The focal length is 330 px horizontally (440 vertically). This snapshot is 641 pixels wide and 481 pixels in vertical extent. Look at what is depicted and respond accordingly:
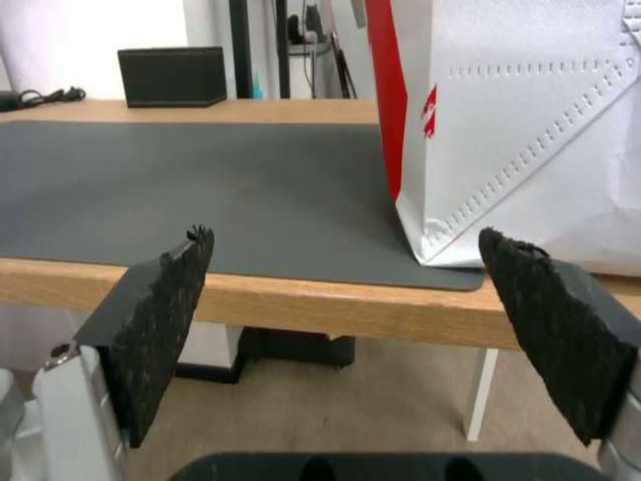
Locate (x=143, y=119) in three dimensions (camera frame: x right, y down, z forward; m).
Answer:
(-0.354, -0.182, 0.644)

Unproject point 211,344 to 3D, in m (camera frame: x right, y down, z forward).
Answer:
(-0.398, 0.278, 1.170)

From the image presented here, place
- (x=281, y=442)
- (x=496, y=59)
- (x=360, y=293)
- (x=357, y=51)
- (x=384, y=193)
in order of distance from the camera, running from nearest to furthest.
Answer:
(x=496, y=59), (x=360, y=293), (x=384, y=193), (x=281, y=442), (x=357, y=51)

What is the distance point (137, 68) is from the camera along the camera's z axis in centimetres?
72.4

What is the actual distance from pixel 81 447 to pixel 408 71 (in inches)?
8.68

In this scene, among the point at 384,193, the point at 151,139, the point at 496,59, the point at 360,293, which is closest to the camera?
the point at 496,59

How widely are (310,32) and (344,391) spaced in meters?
1.822

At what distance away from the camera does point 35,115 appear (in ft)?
2.266

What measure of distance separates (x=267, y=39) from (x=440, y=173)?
1392 millimetres

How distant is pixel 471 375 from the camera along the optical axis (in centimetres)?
120.3

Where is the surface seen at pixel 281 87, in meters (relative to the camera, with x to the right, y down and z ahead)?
(-0.185, -0.533, 1.495)

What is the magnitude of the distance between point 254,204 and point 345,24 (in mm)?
2726

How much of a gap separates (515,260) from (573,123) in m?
0.129

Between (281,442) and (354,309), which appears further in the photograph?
(281,442)

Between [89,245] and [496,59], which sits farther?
[89,245]

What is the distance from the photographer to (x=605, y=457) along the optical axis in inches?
3.02

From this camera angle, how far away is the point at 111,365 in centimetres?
7.1

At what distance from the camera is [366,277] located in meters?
0.236

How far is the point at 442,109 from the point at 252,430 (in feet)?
3.399

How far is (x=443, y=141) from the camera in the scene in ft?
0.700

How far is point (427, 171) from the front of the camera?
0.222 metres

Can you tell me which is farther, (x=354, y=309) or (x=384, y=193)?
(x=384, y=193)

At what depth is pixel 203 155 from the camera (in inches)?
17.29
